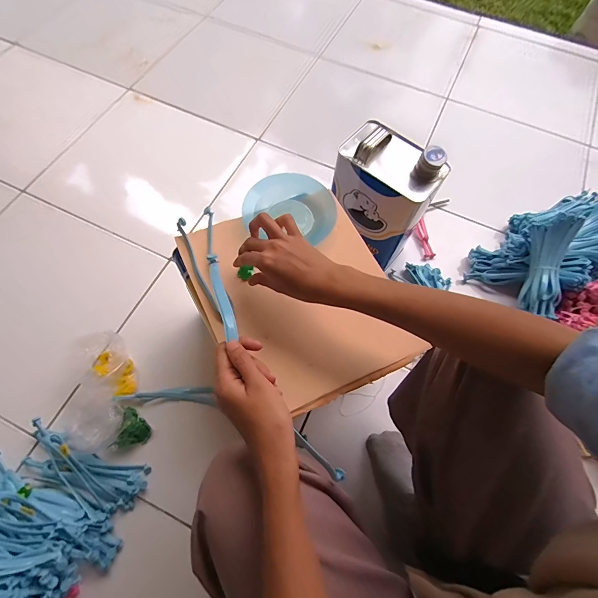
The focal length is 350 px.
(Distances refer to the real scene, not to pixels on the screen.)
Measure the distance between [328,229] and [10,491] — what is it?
0.587 m

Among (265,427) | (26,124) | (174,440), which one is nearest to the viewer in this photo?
(265,427)

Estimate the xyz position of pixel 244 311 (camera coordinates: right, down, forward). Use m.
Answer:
(-0.070, 0.016, 0.451)

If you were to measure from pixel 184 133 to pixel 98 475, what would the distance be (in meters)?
0.794

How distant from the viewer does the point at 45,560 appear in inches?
17.45

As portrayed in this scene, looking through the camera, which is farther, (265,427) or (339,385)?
(339,385)

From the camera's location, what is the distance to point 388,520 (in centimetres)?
54.7

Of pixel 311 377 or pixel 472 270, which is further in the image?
pixel 472 270

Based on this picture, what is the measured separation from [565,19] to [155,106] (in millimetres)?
1804

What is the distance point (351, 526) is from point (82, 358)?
49.5cm

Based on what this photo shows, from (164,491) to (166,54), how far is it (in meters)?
1.102

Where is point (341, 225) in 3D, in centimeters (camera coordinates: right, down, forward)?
(5.9, -10.4, 50.2)

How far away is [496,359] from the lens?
31.3cm

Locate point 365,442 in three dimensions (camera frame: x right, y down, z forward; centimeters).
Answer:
(11.5, 25.1, 62.1)

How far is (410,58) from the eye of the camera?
1254 millimetres

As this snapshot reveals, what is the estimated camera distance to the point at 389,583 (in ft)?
1.176

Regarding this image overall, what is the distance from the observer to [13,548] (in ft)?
1.488

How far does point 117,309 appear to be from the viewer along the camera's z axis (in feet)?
2.451

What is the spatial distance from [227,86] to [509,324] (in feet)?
3.454

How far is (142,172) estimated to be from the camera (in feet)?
3.033

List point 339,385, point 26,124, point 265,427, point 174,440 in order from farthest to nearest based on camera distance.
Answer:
point 26,124
point 174,440
point 339,385
point 265,427

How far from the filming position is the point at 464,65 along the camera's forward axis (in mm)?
1186

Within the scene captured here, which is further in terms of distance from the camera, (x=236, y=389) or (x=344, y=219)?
(x=344, y=219)
